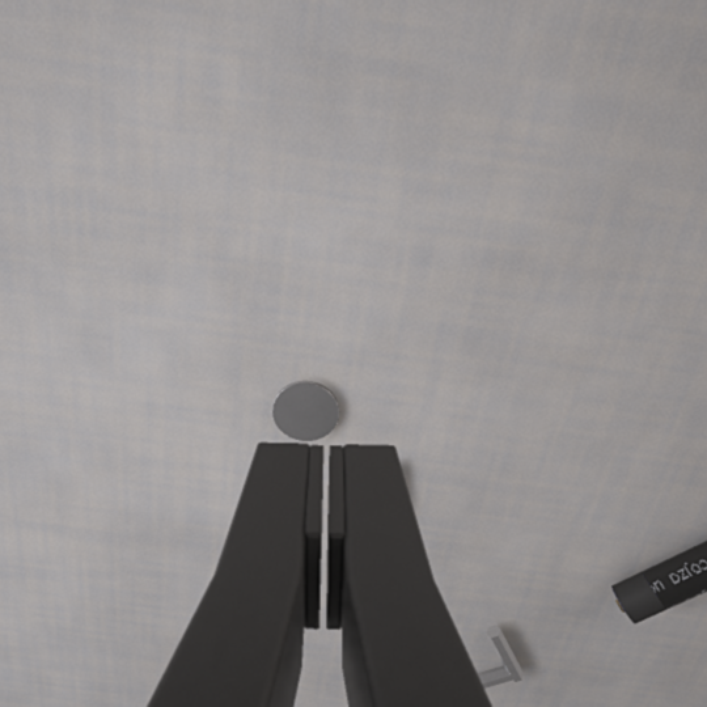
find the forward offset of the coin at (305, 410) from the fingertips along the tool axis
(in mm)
91 mm
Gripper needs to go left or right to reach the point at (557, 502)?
Right
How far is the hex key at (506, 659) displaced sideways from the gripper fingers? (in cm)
7 cm right
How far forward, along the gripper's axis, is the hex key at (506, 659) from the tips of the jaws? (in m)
0.09 m
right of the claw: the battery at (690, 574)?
Yes
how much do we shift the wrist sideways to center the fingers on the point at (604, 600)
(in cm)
11 cm right
